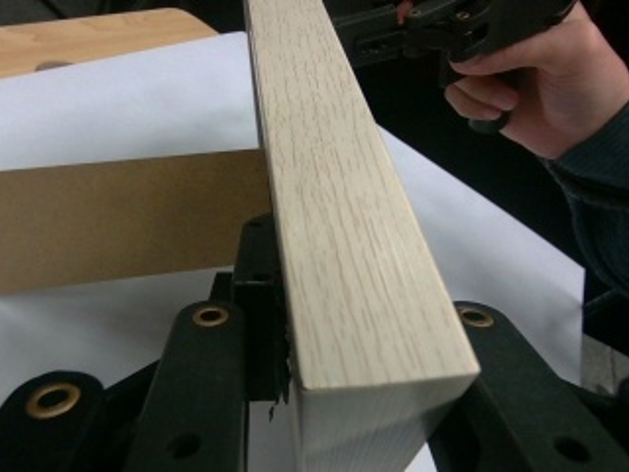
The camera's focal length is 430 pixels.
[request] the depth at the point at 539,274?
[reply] 46.2 cm.
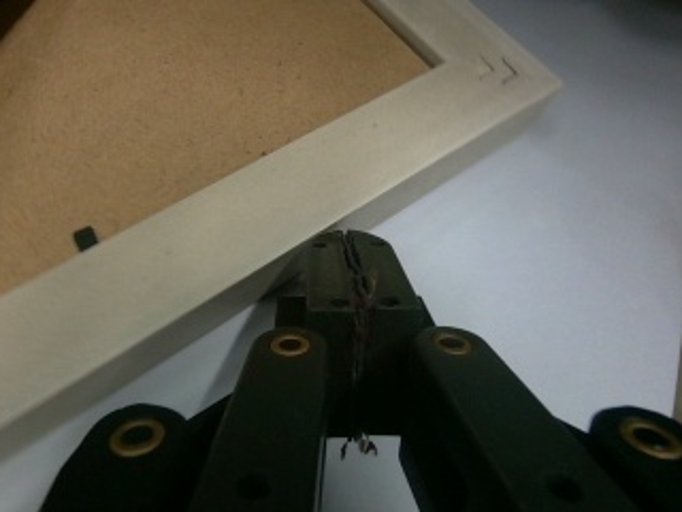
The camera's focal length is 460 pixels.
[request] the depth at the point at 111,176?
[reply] 12.5 cm.
